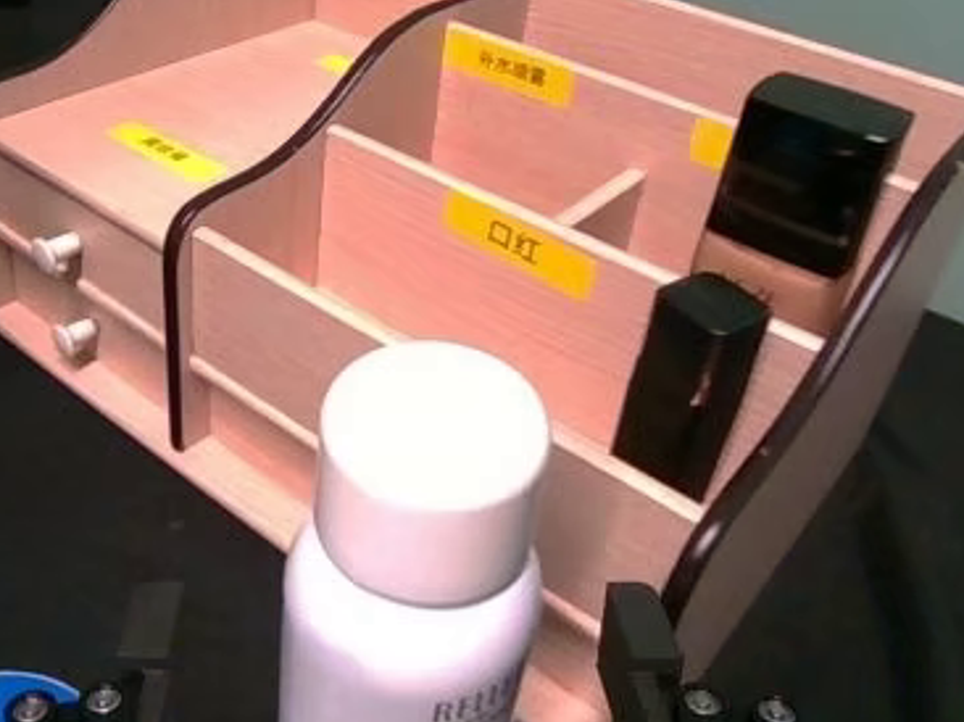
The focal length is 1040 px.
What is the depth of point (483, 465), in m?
0.151
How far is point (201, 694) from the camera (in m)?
0.276
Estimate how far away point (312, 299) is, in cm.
27.6
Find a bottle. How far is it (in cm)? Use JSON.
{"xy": [414, 570], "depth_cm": 15.2}
